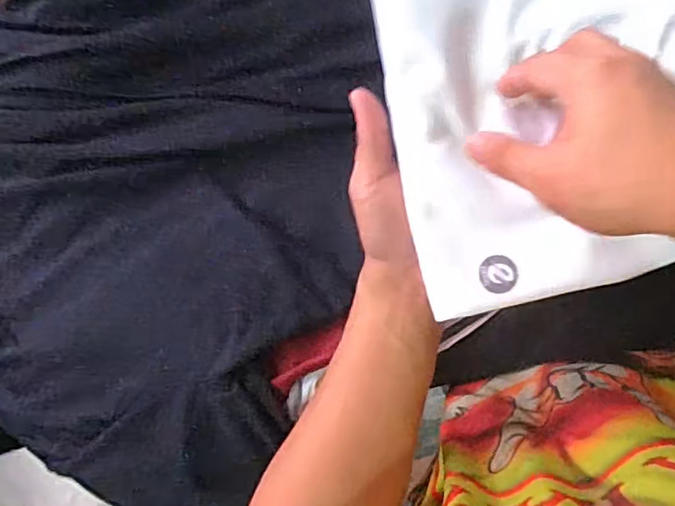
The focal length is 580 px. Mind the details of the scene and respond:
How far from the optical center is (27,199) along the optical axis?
24.52 inches

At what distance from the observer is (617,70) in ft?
0.79

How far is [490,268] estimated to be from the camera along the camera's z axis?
0.34m

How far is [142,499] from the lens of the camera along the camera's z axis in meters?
0.60

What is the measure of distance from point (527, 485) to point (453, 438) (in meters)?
0.11

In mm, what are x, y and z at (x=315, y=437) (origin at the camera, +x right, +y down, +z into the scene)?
(-10, 115, 368)

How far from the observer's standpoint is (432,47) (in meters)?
0.33

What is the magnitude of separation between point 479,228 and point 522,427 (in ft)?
0.55

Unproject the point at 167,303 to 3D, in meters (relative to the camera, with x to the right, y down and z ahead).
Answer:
(-0.146, 0.047, 0.563)

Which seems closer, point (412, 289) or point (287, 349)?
point (412, 289)

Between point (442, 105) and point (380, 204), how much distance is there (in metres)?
0.07

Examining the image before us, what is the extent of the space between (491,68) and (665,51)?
0.11 m

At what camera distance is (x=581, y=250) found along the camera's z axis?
1.074 ft

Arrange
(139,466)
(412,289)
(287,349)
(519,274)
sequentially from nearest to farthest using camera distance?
1. (519,274)
2. (412,289)
3. (287,349)
4. (139,466)

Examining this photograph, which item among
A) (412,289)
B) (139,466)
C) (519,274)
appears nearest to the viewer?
(519,274)

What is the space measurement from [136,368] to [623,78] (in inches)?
18.18

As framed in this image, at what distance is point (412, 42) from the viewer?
0.33m

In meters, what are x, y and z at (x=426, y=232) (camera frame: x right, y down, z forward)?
(0.055, -0.012, 0.345)

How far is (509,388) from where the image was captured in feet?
1.60

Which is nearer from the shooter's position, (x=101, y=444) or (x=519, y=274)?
(x=519, y=274)

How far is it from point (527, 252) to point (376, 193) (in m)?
0.10

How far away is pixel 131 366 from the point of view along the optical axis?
550 mm

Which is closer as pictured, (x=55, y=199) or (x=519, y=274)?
(x=519, y=274)
